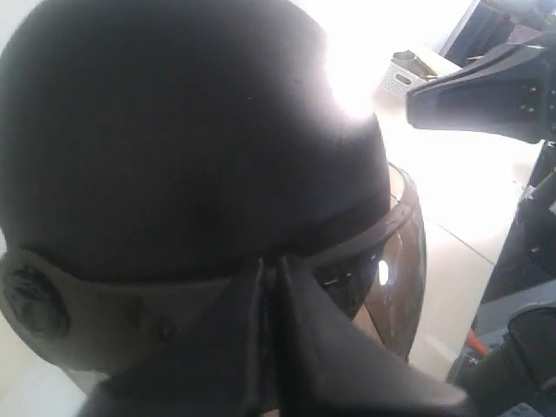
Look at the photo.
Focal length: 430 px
The point at x=349, y=356 and the helmet at x=175, y=130: how much farther off is the second one? -> 7.1 cm.
How far is the white basket at x=401, y=73 from me, looking through this camera? -> 127.0 cm.
Can you tell me which is farther away, the point at x=457, y=309 or the point at x=234, y=228? -> The point at x=457, y=309.
If you measured from the camera, how much farther would the point at x=486, y=17 be than the point at x=547, y=203? -> 104.9 cm.
What depth would a depth sensor at the camera report for the point at x=130, y=378? -> 5.8 cm.
If I drew a straight line from the helmet at x=175, y=130 to the white basket at x=401, y=73, how long would it be? -> 124.5 cm.
